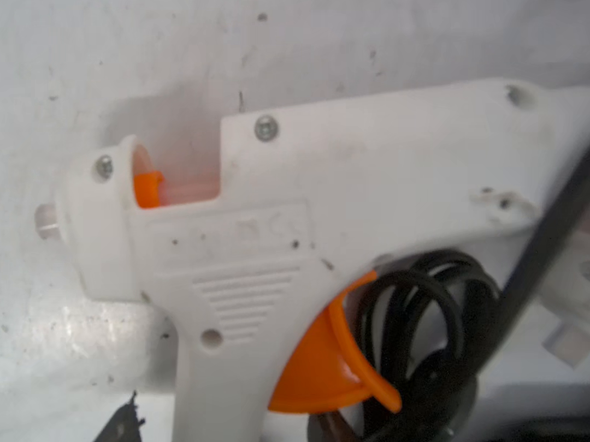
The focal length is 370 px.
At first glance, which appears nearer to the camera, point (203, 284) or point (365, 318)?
point (203, 284)

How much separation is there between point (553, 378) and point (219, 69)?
0.391 feet

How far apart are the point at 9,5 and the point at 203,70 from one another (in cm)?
4.3

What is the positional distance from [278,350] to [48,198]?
0.063 metres

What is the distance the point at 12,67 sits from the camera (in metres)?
0.071

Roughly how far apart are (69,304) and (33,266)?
0.013 meters

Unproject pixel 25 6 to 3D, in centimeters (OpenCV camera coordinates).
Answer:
(-5.7, -4.3, 6.8)

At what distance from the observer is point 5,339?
0.087 meters

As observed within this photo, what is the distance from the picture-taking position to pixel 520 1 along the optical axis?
3.40 inches

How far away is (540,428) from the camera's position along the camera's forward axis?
113 mm

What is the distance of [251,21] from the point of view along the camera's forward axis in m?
0.078

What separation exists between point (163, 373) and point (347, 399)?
49 millimetres

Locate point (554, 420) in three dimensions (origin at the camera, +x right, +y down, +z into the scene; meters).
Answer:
(0.068, 0.050, 0.115)

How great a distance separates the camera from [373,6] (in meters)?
0.082

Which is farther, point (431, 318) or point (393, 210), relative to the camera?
point (431, 318)

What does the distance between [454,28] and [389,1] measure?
0.015m

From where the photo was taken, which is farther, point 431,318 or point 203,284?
point 431,318

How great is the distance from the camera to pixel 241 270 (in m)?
0.069

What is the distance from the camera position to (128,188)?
0.063 meters

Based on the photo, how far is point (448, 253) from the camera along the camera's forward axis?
0.320 feet

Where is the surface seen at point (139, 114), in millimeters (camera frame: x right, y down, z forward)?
(-36, -23, 79)
